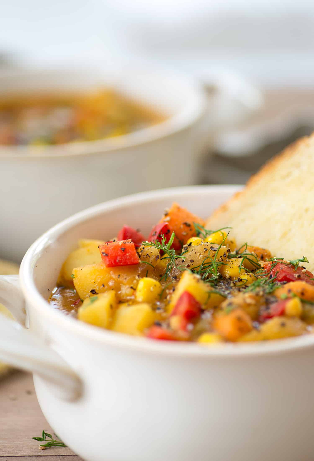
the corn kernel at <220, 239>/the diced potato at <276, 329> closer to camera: The diced potato
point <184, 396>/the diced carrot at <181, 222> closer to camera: Point <184, 396>
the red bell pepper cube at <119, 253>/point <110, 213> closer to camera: The red bell pepper cube at <119, 253>
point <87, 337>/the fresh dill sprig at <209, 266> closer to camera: Point <87, 337>
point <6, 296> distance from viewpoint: 10.0in
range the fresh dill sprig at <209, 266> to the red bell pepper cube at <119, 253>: 1.3in
